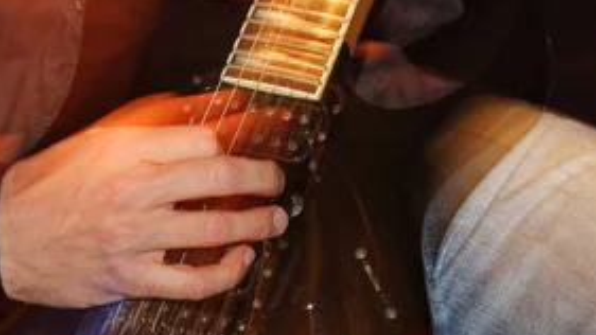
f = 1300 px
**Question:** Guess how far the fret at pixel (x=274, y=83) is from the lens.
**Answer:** approximately 72.6 cm

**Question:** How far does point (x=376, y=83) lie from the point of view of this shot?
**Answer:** approximately 74.7 cm

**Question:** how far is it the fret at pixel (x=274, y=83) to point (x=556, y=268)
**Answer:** approximately 19.3 cm

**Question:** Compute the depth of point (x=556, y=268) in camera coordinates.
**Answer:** approximately 74.5 cm

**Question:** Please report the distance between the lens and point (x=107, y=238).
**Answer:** approximately 67.1 cm

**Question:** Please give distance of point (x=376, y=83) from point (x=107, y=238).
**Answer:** approximately 17.6 cm

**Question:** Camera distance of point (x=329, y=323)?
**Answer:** approximately 66.6 cm

